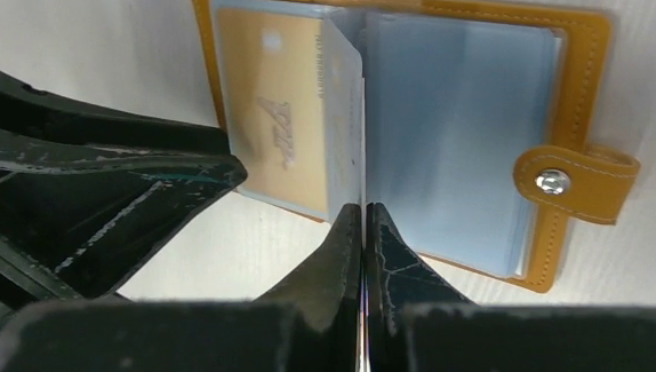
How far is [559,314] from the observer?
3.3 centimetres

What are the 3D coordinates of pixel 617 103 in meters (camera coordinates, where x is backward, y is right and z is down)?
(-0.143, 0.089, -0.025)

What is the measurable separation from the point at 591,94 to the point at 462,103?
0.040 meters

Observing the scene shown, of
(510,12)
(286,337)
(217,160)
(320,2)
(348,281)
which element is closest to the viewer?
(286,337)

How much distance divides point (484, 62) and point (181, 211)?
0.450 ft

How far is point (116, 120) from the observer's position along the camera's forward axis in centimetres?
21.2

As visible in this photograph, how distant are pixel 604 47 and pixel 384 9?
0.071m

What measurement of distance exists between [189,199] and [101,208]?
0.109ft

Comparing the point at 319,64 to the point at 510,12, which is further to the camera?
the point at 319,64

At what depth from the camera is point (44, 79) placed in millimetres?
306

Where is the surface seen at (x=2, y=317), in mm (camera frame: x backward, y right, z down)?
(-184, -113, 45)

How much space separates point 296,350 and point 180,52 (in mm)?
219

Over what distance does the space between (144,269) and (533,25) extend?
0.973ft

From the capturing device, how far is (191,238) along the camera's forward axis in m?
0.302

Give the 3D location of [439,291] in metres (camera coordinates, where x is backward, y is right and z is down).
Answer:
(-0.083, 0.019, 0.018)

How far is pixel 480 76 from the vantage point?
15.4 centimetres

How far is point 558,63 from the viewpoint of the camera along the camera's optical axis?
14.0cm

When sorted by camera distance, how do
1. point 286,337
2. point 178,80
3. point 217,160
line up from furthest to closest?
point 178,80, point 217,160, point 286,337

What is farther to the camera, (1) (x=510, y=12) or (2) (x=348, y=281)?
(1) (x=510, y=12)

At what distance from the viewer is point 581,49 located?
139 millimetres

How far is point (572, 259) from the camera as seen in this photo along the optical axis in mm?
176

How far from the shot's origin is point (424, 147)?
0.577 feet

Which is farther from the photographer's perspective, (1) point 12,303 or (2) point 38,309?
(1) point 12,303
